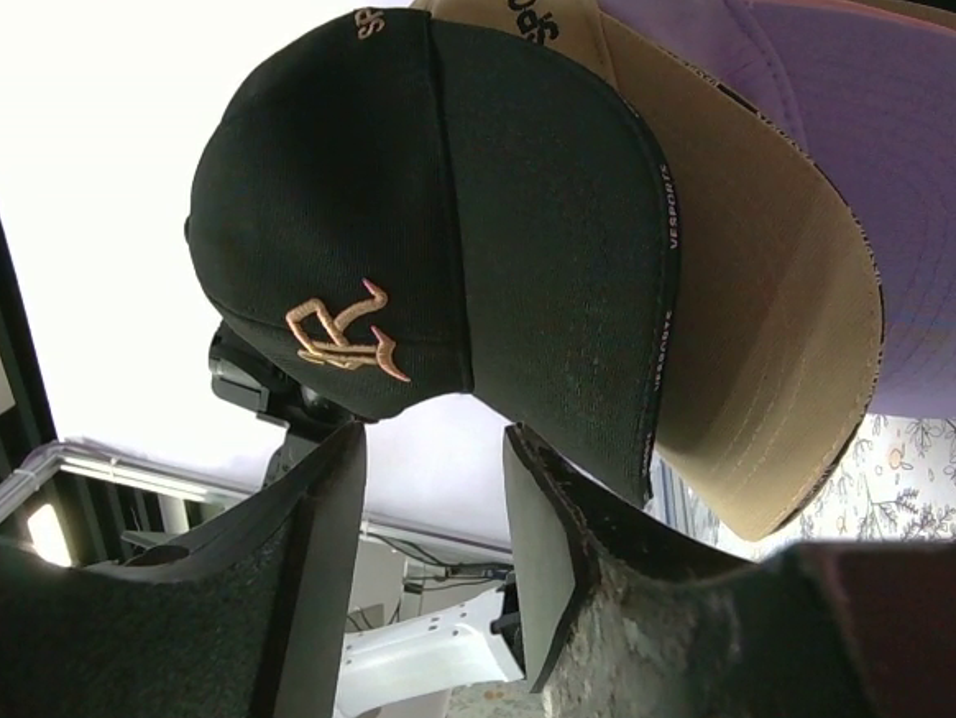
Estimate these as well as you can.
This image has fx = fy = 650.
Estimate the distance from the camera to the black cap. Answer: 19.9 centimetres or so.
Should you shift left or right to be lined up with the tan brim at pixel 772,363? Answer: I'd say right.
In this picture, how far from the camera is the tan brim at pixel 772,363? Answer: Close to 18.2 centimetres.
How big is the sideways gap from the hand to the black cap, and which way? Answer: For the black cap: 0.2 centimetres left.
